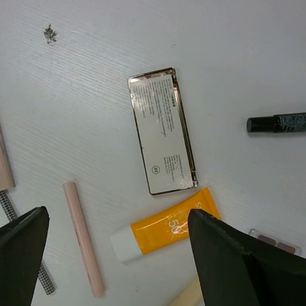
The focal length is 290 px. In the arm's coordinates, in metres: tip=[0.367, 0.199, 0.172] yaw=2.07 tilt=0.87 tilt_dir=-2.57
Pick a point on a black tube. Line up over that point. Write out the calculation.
Black tube: at (298, 120)
Going straight down, the gripper lands at: (133, 195)
Gap right in the picture: about 0.166 m
Gap up in the picture: about 0.074 m
Picture right, in the arm's axes = (cos(yaw), sin(yaw)) = (cos(2.07), sin(2.07)) = (-0.479, 0.878)
Picture up, in the arm's axes = (-sin(yaw), cos(yaw)) = (-0.878, -0.479)
Move = gap right * picture right + gap up * picture up = 0.166 * (-0.479, 0.878) + 0.074 * (-0.878, -0.479) = (-0.144, 0.110) m
New position = tip + move = (0.367, 0.199) + (-0.144, 0.110) = (0.223, 0.309) m
Distance to move = sqrt((-0.144)^2 + 0.110^2) = 0.181 m
Lined up before the move (within 0.02 m)? 0.181 >= 0.02, so no
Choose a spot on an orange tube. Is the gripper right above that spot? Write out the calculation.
Orange tube: at (174, 231)
Going straight down, the gripper lands at: (133, 195)
Gap right in the picture: about 0.044 m
Gap up in the picture: about -0.035 m
Picture right, in the arm's axes = (cos(yaw), sin(yaw)) = (cos(2.07), sin(2.07)) = (-0.479, 0.878)
Picture up, in the arm's axes = (-sin(yaw), cos(yaw)) = (-0.878, -0.479)
Move = gap right * picture right + gap up * picture up = 0.044 * (-0.479, 0.878) + (-0.035) * (-0.878, -0.479) = (0.010, 0.055) m
New position = tip + move = (0.367, 0.199) + (0.010, 0.055) = (0.377, 0.254) m
Distance to move = sqrt(0.010^2 + 0.055^2) = 0.056 m
Lined up (within 0.02 m)? 0.056 >= 0.02, so no
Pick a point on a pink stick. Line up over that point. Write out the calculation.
Pink stick: at (82, 238)
Going straight down, the gripper lands at: (133, 195)
Gap right in the picture: about -0.054 m
Gap up in the picture: about -0.045 m
Picture right, in the arm's axes = (cos(yaw), sin(yaw)) = (cos(2.07), sin(2.07)) = (-0.479, 0.878)
Picture up, in the arm's axes = (-sin(yaw), cos(yaw)) = (-0.878, -0.479)
Move = gap right * picture right + gap up * picture up = -0.054 * (-0.479, 0.878) + (-0.045) * (-0.878, -0.479) = (0.065, -0.026) m
New position = tip + move = (0.367, 0.199) + (0.065, -0.026) = (0.432, 0.173) m
Distance to move = sqrt(0.065^2 + (-0.026)^2) = 0.070 m
Lined up before the move (within 0.02 m)? 0.070 >= 0.02, so no
